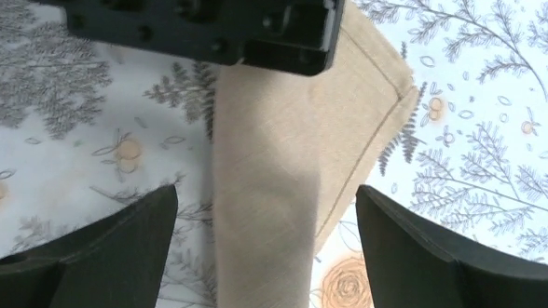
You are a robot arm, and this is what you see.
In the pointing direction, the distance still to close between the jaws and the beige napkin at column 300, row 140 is 0.029 m.
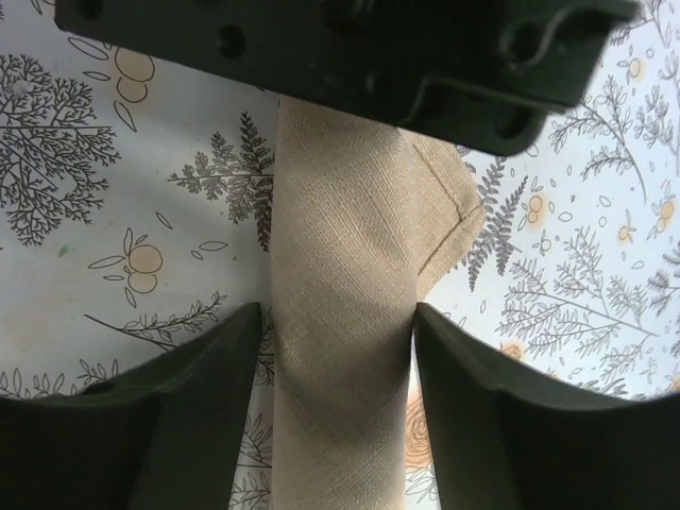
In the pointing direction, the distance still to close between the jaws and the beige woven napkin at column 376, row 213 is 0.015 m.
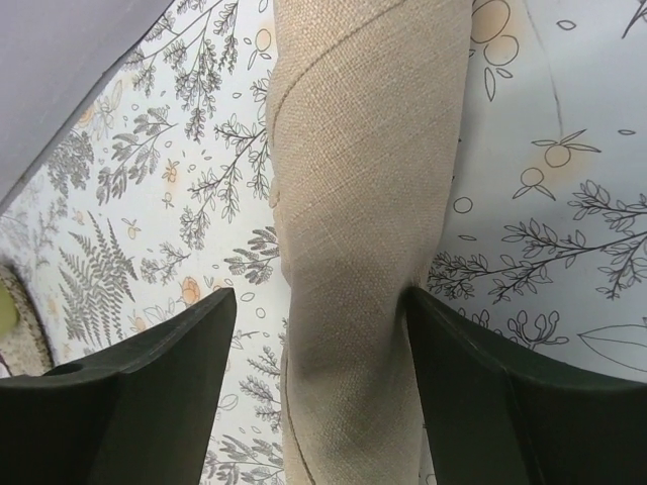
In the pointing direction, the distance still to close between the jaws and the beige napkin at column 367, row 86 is 0.024 m.
